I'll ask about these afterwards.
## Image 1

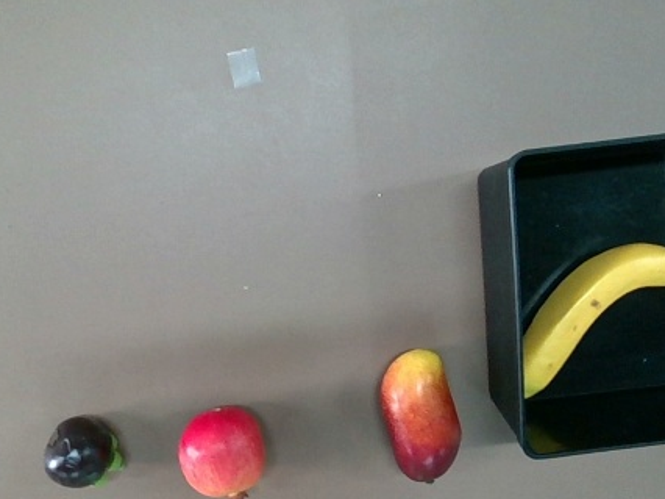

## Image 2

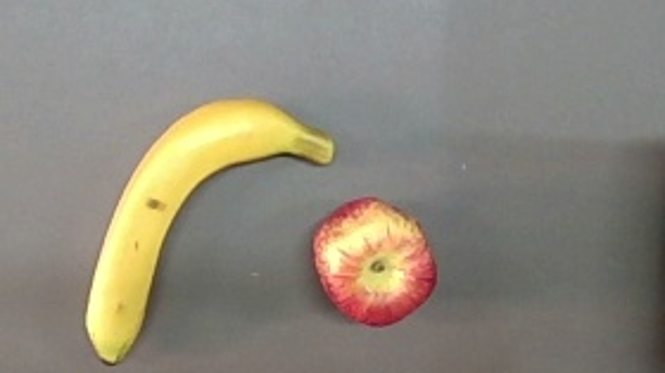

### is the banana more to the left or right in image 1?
right

